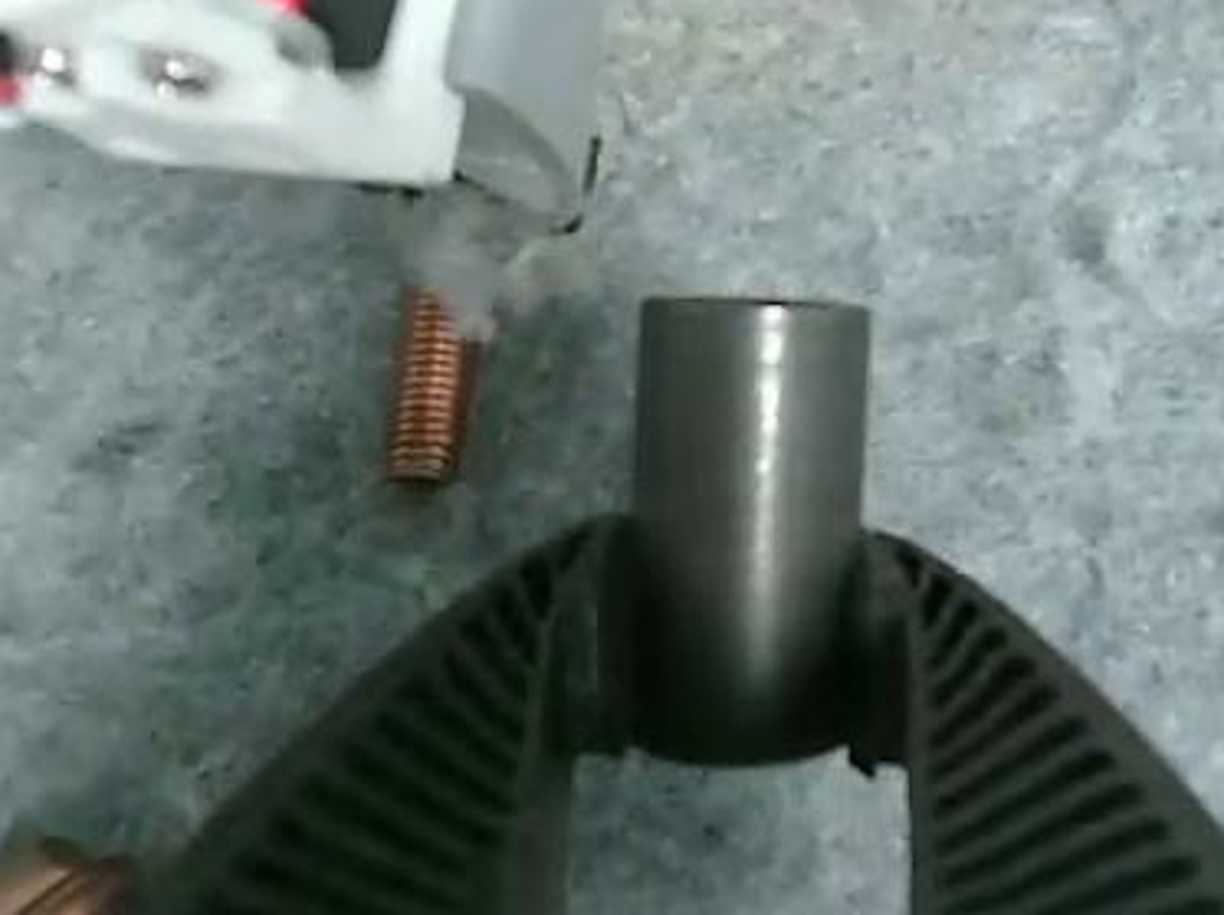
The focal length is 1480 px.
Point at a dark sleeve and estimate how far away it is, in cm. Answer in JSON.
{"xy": [753, 454], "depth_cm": 10.6}
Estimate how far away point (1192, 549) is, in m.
0.179
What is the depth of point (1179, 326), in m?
0.192
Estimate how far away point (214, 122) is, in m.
0.112
